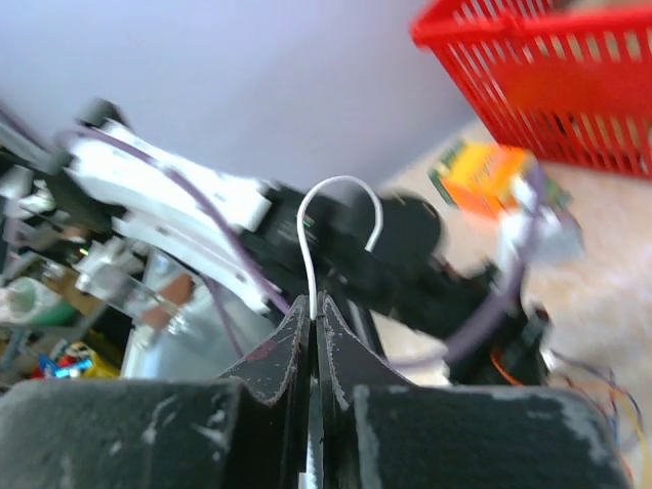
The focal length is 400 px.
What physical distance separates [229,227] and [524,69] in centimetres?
34.3

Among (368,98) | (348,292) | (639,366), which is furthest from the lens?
(368,98)

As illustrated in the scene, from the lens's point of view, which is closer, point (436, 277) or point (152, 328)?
point (436, 277)

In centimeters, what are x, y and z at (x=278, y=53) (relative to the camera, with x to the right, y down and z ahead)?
(-7.4, -29.5, 62.0)

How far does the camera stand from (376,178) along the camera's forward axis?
79.4 cm

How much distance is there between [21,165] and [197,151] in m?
0.27

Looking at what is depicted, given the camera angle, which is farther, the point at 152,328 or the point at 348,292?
the point at 152,328

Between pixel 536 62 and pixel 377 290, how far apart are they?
0.945 ft

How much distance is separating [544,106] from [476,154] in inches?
4.35

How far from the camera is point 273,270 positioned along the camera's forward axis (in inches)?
12.91

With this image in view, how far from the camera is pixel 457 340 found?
12.15 inches

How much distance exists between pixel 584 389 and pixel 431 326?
0.19 meters

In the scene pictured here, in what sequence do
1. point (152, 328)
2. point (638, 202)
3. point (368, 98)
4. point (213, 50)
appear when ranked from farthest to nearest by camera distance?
point (152, 328)
point (368, 98)
point (213, 50)
point (638, 202)

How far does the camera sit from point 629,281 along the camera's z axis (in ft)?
1.32

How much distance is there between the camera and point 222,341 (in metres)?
0.75

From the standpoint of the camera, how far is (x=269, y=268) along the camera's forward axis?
32.9cm

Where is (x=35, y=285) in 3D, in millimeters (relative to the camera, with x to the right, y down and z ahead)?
(-1562, 220, 2131)

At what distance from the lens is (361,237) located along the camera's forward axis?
10.07 inches

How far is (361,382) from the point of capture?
0.243ft

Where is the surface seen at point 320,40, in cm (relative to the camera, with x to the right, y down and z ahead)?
(-0.9, -31.5, 61.9)

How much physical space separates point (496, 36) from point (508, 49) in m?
0.02

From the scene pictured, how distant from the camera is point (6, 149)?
2.039 feet

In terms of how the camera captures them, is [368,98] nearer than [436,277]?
No
